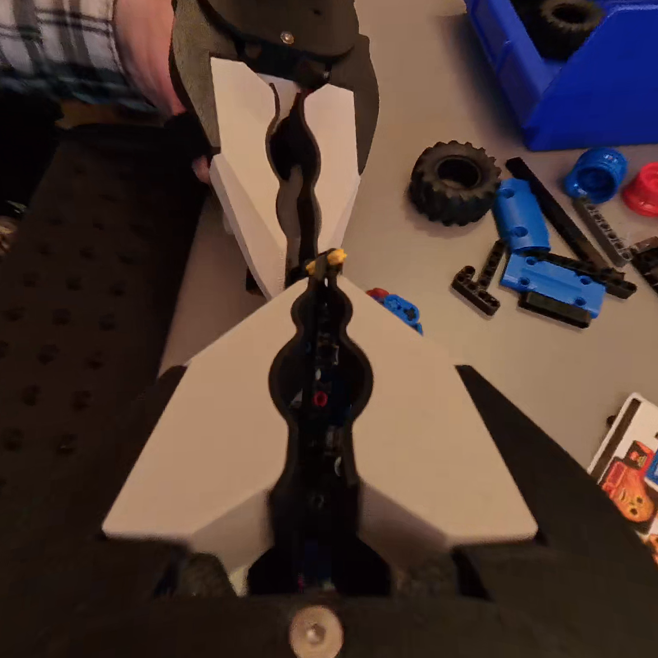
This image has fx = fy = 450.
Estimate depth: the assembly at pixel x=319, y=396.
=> 14.5 cm.
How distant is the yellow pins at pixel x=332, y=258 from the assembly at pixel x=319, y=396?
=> 4.6 cm.
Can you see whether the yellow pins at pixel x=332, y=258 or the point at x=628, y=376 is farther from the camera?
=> The point at x=628, y=376.
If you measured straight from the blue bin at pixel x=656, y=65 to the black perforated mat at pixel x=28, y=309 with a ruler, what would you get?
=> 38.1 cm.
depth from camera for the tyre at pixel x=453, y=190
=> 27.6 cm.
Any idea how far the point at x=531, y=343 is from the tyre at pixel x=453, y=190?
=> 10.2 cm.
